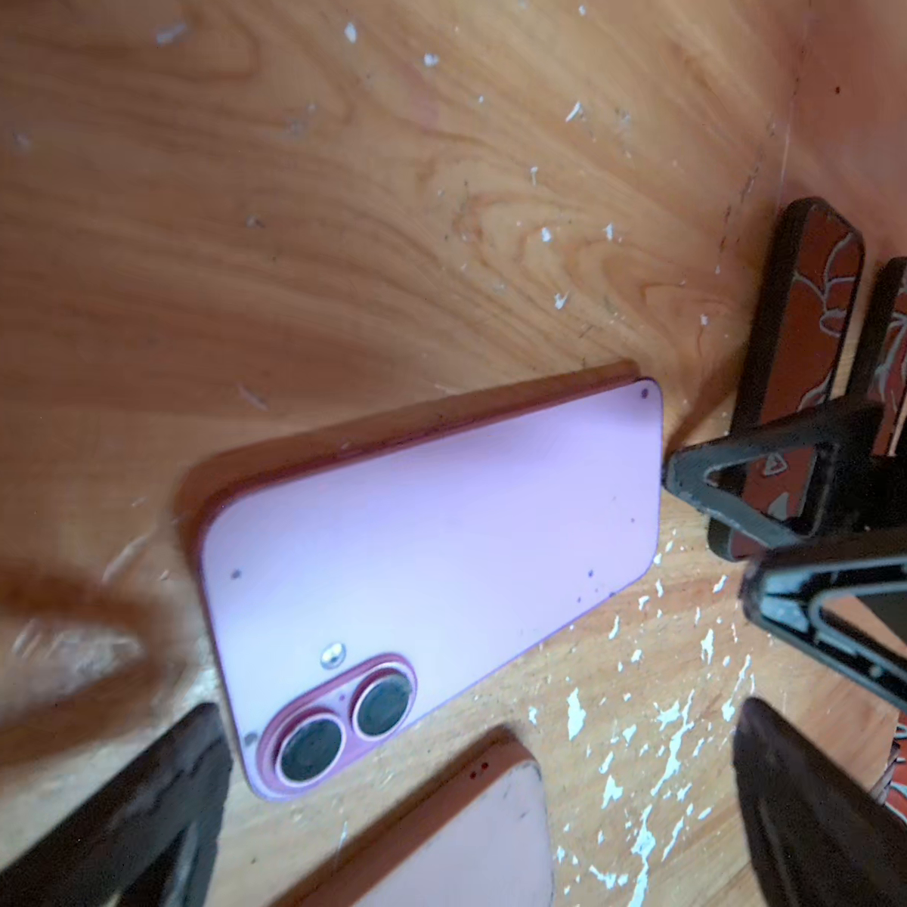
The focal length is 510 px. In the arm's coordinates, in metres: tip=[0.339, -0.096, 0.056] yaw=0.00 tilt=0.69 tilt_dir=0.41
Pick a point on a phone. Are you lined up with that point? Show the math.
Phone: at (390, 568)
Where the gripper would land, going straight down: (377, 635)
Gap right in the image: about 0.004 m
Gap up in the image: about 0.015 m
Image right, in the arm's axes = (cos(yaw), sin(yaw)) = (cos(0.00), sin(0.00)) = (1.000, 0.000)
Image up, in the arm's axes = (-sin(yaw), cos(yaw)) = (0.000, 1.000)
Move = gap right * image right + gap up * image up = 0.004 * (1.000, 0.000) + 0.015 * (0.000, 1.000) = (0.004, 0.015) m
Target = tip + move = (0.339, -0.096) + (0.004, 0.015) = (0.343, -0.081) m
Distance to move = sqrt(0.004^2 + 0.015^2) = 0.016 m
Lined up (within 0.02 m)? 0.016 < 0.02, so yes
